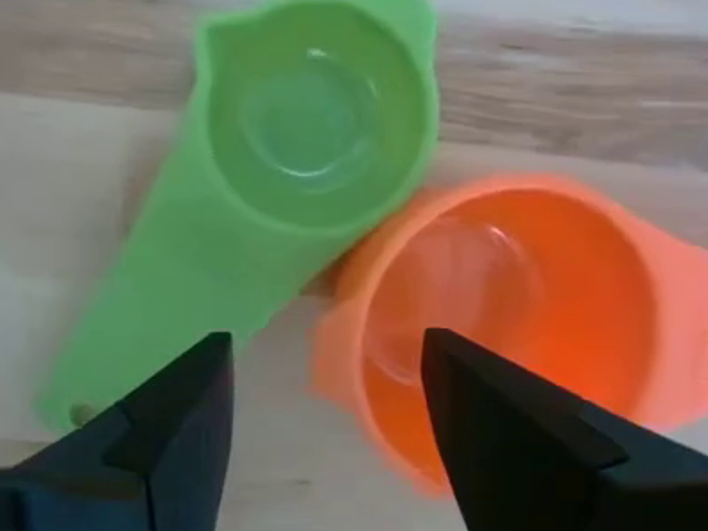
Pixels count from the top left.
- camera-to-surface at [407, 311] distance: 16 cm
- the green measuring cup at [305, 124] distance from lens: 15 cm
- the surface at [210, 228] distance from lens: 14 cm
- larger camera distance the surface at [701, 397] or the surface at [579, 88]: the surface at [701, 397]
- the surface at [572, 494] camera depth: 7 cm
